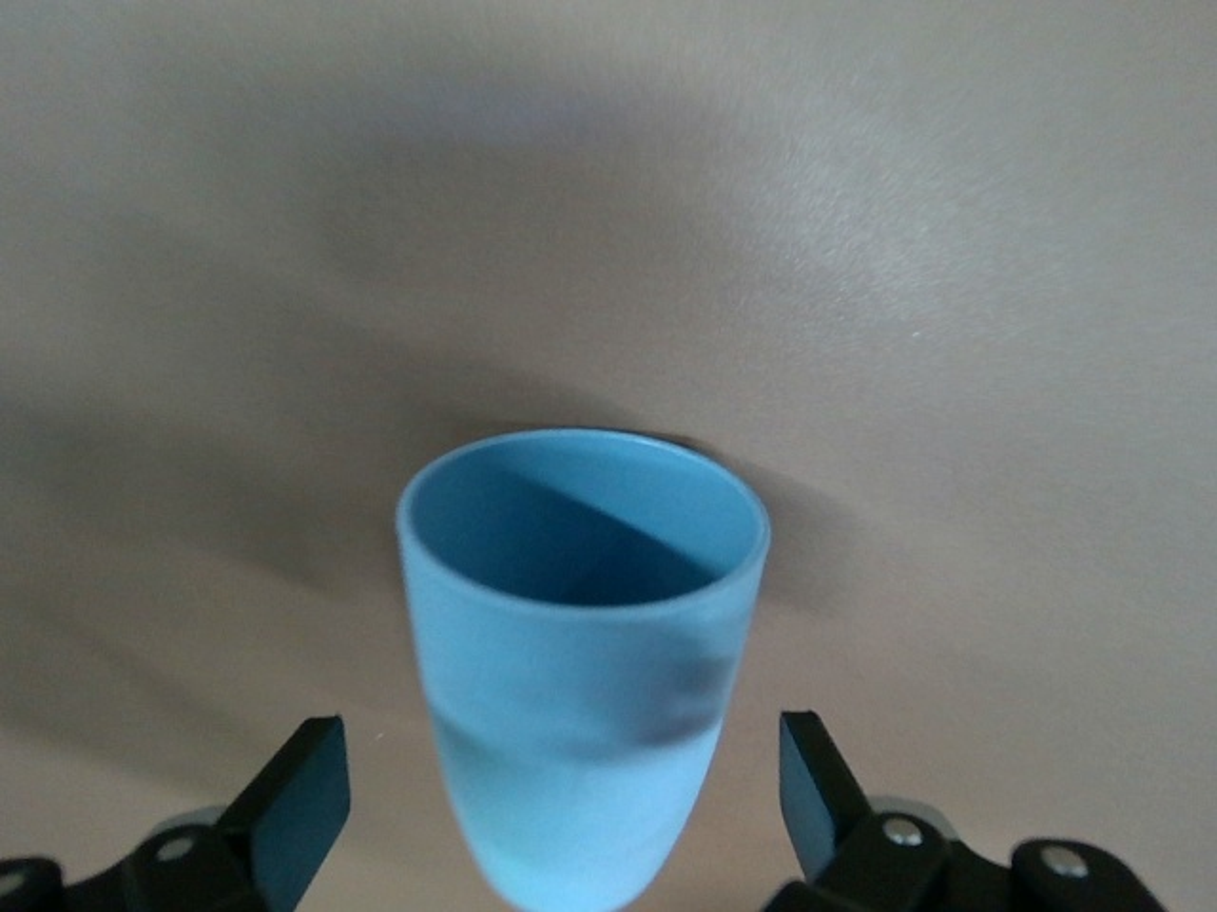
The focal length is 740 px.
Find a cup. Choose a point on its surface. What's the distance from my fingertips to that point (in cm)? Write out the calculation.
Where the fingertips would meet: at (564, 726), depth ≈ 16.4 cm
Cup: at (580, 561), depth ≈ 19.6 cm
Forward = object depth - fingertip depth = 19.6 - 16.4 = 3.2 cm
Right of the fingertips ≈ 0.2 cm
Down from the fingertips ≈ -3.2 cm
Distance = √(forward² + right² + down²) = √(3.2² + 0.2² + (-3.2)²) = 4.5 cm
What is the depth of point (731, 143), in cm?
16.3
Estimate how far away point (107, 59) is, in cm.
16.3
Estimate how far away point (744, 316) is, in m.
0.176
